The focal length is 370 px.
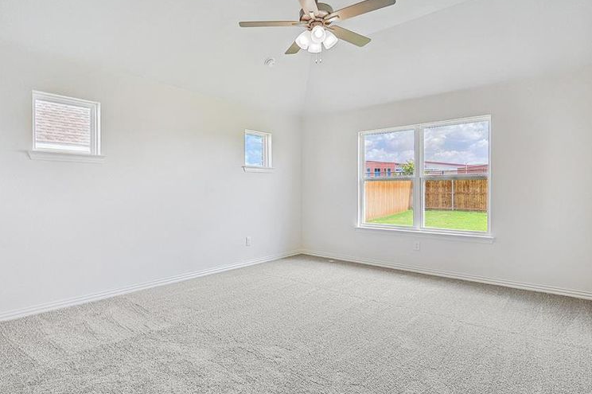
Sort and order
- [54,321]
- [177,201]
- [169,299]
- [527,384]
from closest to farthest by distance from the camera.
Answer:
[527,384]
[54,321]
[169,299]
[177,201]

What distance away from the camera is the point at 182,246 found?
461cm

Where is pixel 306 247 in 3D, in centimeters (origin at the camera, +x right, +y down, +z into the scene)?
(18, 87, 641)

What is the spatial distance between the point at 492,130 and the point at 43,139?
4902mm

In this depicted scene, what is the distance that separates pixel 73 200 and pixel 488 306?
4252mm

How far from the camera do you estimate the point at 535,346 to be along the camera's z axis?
2.80 meters

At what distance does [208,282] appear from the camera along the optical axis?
14.7 ft

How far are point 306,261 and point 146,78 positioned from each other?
3433 millimetres

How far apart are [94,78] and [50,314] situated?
2.35m

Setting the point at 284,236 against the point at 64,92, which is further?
the point at 284,236

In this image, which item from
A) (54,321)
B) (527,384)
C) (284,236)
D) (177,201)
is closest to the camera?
(527,384)

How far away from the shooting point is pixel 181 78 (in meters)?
4.37

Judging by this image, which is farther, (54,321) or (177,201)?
(177,201)

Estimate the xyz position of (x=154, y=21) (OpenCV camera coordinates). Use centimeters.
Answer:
(-138, -171, 350)

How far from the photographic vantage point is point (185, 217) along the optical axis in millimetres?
4639

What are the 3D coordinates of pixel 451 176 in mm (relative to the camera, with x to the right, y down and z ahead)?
(2055, -277, 4964)

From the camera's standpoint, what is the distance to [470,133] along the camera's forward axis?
15.6ft

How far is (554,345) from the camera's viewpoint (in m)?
2.83

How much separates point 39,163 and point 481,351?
13.2ft

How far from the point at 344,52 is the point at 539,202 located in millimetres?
2880

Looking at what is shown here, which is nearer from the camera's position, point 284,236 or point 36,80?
point 36,80

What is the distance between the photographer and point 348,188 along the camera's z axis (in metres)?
5.89

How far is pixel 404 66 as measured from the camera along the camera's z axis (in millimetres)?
4609
